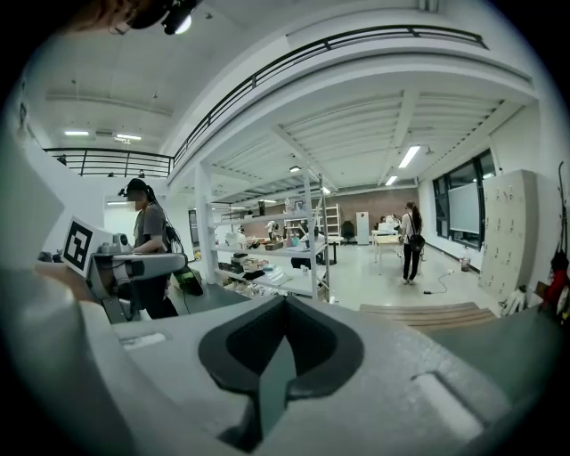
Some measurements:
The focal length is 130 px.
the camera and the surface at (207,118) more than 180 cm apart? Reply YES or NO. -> YES
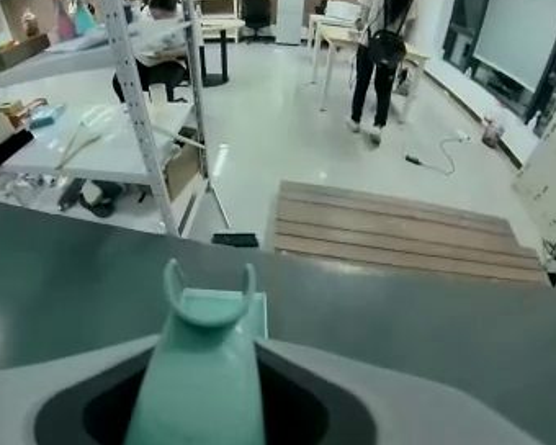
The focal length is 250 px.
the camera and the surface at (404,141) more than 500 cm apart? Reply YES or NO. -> NO
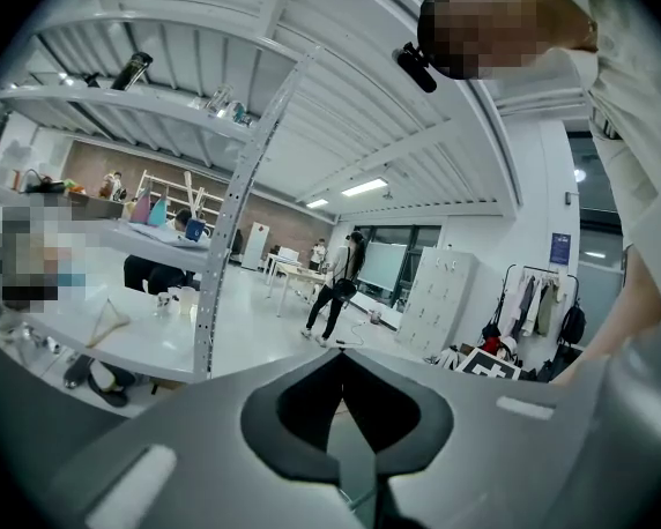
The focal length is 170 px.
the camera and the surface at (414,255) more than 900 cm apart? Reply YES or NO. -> NO
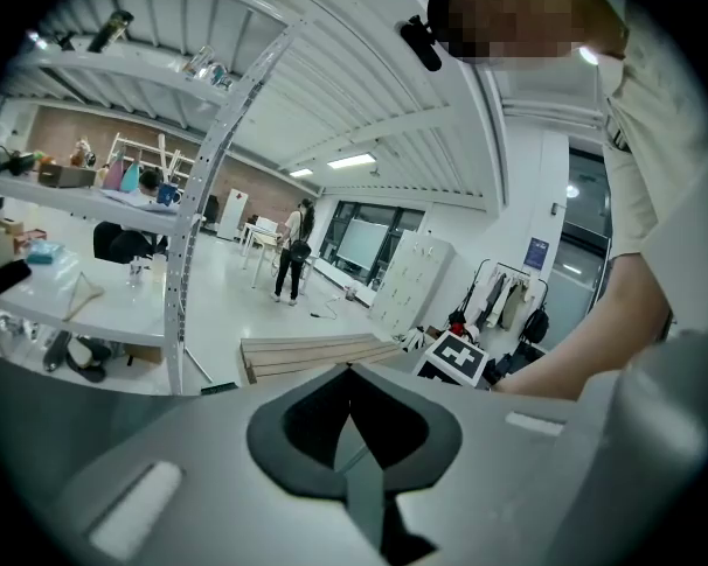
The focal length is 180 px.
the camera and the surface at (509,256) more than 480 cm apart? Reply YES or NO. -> NO
